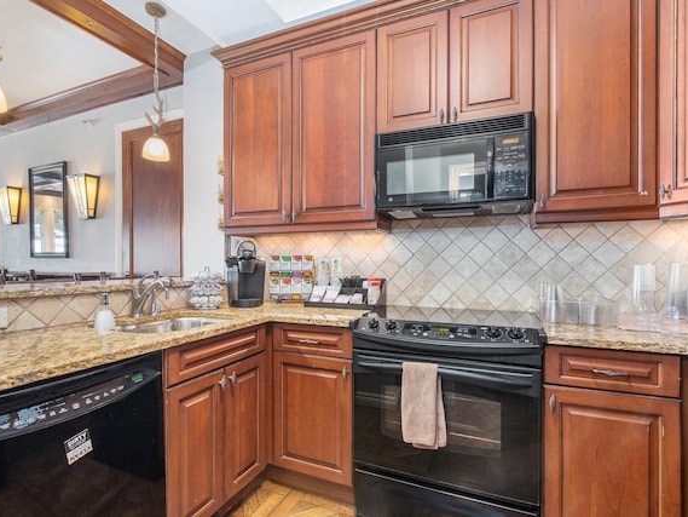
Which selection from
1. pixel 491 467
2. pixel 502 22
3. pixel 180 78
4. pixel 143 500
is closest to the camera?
pixel 143 500

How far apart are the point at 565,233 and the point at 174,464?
2.17 metres

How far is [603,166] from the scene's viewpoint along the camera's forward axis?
1635mm

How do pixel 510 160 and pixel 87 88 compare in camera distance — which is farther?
pixel 87 88

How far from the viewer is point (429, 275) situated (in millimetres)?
2205

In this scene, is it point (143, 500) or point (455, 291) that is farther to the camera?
point (455, 291)

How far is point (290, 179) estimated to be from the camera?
87.2 inches

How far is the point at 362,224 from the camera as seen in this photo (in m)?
2.04

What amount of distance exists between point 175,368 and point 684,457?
1.89 m

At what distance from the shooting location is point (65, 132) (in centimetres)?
406

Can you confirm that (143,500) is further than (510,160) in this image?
No

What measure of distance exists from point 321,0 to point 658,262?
249cm

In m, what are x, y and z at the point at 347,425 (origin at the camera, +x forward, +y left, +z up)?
(1.75, -0.02, -0.82)

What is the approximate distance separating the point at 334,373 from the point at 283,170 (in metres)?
1.27

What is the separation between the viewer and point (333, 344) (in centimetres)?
179

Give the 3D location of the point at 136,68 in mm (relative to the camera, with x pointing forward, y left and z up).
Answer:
(3065, 1832, 1668)

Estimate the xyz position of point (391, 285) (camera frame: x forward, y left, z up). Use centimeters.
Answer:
(229, -30, -17)

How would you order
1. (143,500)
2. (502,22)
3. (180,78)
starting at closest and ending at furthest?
(143,500), (502,22), (180,78)

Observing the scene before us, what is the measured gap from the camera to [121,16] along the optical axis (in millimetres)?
2377

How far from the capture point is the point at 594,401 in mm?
1379

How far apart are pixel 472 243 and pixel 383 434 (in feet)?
3.84

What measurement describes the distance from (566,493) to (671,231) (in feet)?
4.38

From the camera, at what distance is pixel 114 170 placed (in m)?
3.63
